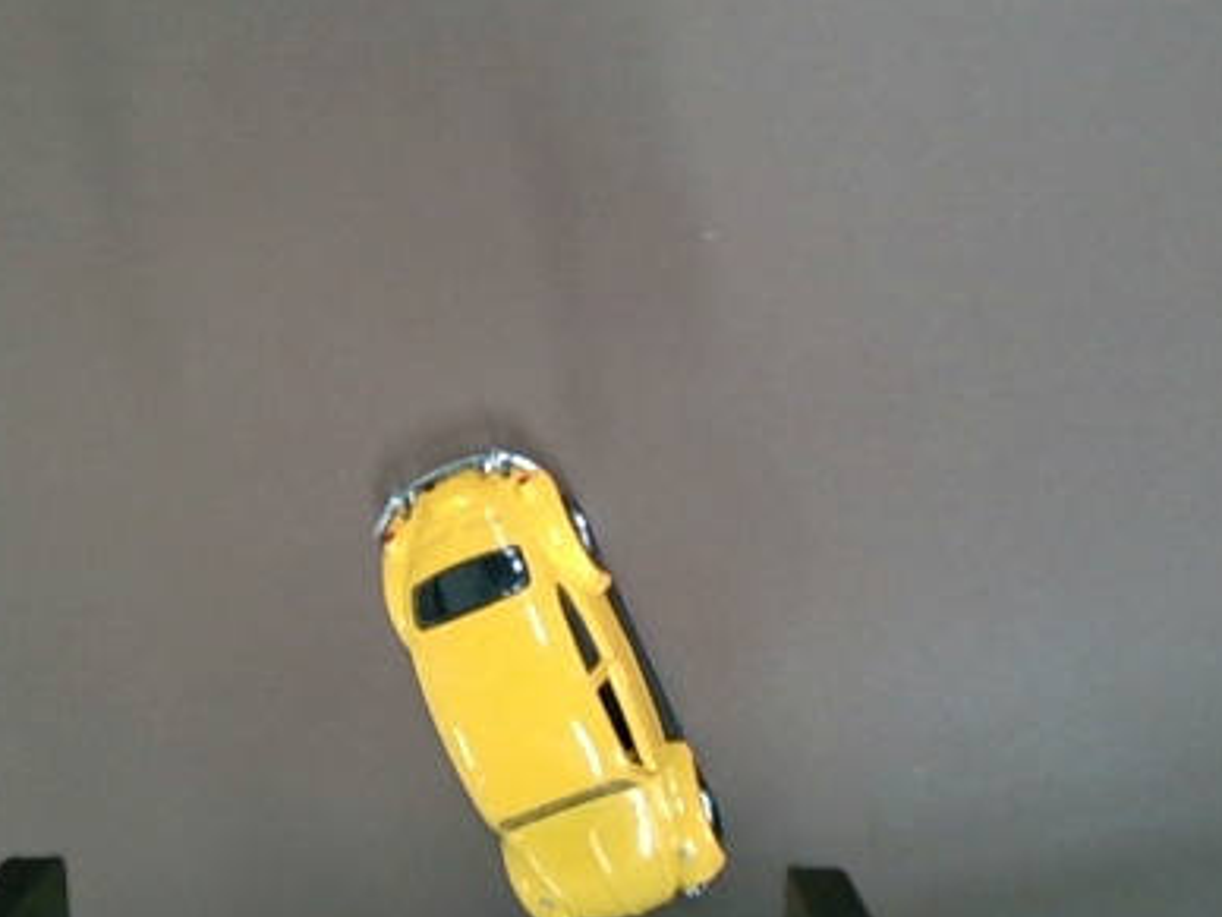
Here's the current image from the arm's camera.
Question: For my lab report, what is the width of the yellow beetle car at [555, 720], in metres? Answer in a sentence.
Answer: The yellow beetle car at [555, 720] has a width of 0.047 m.

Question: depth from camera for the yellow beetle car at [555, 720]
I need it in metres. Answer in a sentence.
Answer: From the viewpoint of this photo, the yellow beetle car at [555, 720] is 0.252 m away.

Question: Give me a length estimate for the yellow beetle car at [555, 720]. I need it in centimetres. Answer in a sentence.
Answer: The span of the yellow beetle car at [555, 720] along its longest direction is 10.6 cm.

